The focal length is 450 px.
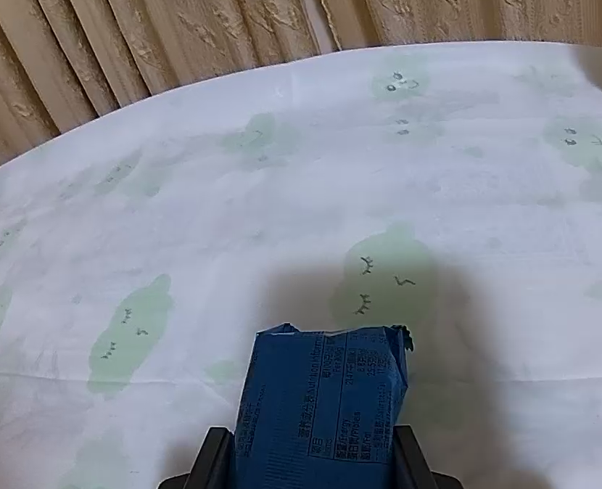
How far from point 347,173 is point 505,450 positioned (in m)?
0.17

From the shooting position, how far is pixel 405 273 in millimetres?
178

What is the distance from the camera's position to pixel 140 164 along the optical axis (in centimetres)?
36.0

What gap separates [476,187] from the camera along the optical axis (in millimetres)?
210

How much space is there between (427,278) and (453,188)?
0.06 meters

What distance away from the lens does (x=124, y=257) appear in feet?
0.84

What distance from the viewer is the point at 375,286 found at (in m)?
0.18

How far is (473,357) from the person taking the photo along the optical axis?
0.14 m

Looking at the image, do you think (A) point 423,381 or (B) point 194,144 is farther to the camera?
(B) point 194,144

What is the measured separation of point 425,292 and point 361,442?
8.4 centimetres

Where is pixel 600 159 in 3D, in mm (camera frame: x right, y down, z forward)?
(163, -55, 204)

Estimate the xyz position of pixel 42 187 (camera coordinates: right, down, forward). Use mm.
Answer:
(-280, -73, 428)

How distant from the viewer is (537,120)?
247 mm

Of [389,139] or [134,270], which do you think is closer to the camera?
[134,270]

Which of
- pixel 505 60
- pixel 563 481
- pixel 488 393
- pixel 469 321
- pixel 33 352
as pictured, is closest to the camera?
pixel 563 481

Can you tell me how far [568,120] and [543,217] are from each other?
0.356ft

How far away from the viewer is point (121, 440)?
0.15 m
